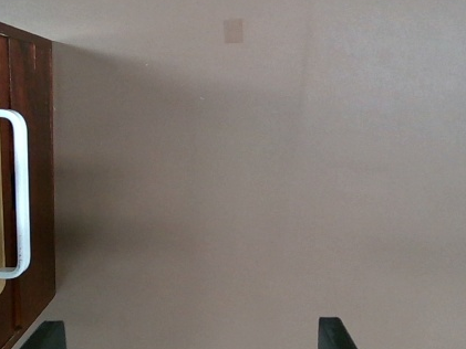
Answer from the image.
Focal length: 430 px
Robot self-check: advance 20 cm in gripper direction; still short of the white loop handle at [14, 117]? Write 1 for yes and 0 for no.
1
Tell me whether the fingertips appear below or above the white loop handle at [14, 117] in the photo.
Below.
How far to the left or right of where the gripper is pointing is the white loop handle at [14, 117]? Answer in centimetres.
Left: 18.3 cm.
